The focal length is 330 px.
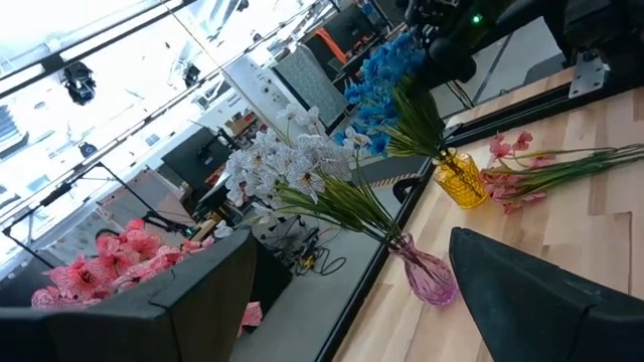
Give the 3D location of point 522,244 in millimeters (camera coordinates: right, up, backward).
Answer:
(267, -82, -436)

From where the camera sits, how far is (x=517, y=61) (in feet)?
10.047

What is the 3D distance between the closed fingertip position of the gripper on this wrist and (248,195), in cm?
30.0

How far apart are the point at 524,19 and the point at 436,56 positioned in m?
0.643

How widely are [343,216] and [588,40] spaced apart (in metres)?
0.488

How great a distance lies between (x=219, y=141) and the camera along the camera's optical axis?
3.434 meters

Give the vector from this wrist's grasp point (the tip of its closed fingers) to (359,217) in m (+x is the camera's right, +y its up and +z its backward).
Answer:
(0.031, -0.020, -0.275)

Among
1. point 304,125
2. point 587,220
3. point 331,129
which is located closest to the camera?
point 304,125

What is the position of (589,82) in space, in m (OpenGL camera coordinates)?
(0.468, 0.179, -0.570)

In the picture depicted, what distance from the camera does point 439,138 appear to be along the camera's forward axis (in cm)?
54.3

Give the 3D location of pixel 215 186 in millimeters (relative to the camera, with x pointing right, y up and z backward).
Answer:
(-1129, -25, -3372)

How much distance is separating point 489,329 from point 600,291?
0.096ft

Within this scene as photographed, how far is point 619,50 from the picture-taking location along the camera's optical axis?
51.1 cm

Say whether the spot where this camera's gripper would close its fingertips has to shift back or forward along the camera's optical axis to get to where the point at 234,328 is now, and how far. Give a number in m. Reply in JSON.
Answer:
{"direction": "back", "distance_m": 0.021}

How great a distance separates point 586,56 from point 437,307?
22.34 inches

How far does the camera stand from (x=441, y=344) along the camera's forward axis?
0.405 metres

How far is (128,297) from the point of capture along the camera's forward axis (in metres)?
0.062

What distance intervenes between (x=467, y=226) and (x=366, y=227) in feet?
0.755

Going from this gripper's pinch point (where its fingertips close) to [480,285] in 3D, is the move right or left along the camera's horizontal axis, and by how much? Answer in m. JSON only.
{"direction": "right", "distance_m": 0.033}

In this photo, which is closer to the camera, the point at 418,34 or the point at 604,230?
the point at 604,230

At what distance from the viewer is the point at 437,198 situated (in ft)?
2.178

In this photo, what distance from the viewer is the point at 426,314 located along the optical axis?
459 millimetres

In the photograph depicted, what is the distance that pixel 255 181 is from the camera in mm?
374

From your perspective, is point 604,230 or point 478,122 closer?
point 604,230

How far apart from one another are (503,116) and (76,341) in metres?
0.816

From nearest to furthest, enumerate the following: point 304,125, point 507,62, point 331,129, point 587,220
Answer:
point 304,125 < point 587,220 < point 507,62 < point 331,129

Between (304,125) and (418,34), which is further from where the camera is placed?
(418,34)
